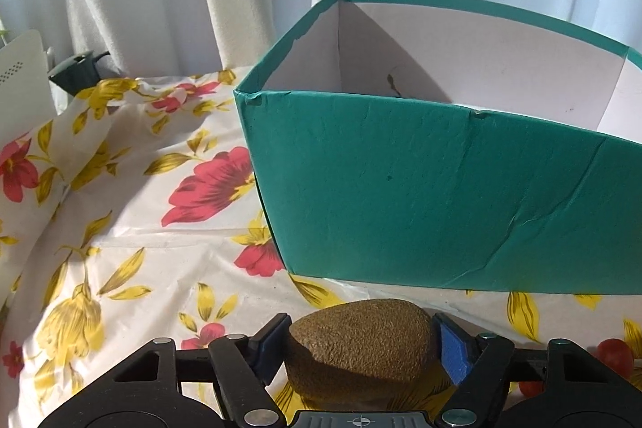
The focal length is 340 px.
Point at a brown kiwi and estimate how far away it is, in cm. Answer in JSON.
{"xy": [357, 351], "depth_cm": 11.7}
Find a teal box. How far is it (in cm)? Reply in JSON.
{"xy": [430, 140], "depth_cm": 10.4}
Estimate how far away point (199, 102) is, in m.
0.315
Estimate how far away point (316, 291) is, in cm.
17.9
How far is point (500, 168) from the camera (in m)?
0.108
